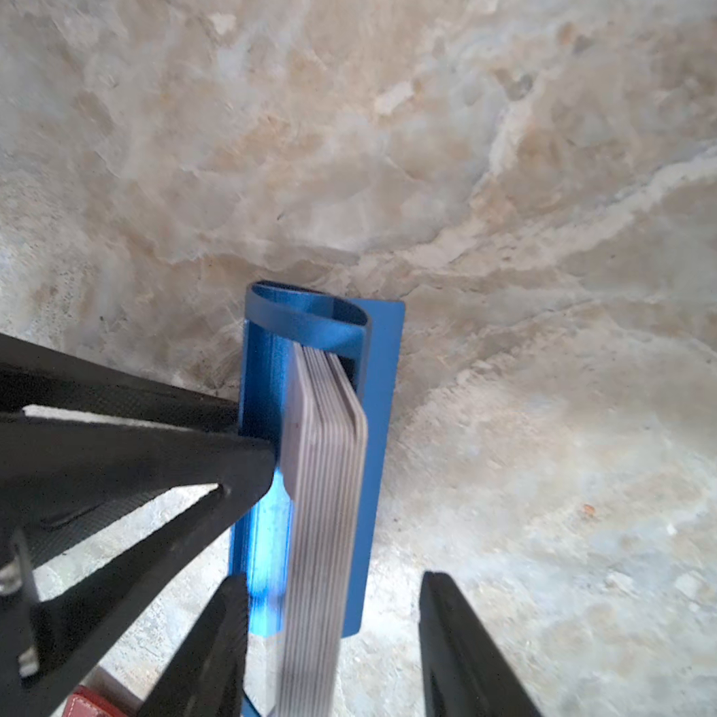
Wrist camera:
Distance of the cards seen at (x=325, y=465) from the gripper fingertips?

1.4 in

